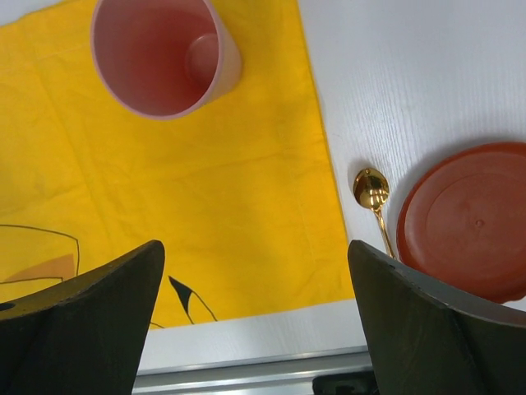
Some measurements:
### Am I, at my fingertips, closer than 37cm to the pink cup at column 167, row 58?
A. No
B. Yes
B

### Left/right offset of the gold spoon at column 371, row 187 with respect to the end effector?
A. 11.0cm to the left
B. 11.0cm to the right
B

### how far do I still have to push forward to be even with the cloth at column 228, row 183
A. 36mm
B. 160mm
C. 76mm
B

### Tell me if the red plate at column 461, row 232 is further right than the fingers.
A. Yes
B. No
A

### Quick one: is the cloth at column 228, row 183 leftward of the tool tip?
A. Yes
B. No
A

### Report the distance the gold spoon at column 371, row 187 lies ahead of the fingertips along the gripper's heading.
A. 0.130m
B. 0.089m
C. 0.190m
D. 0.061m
A

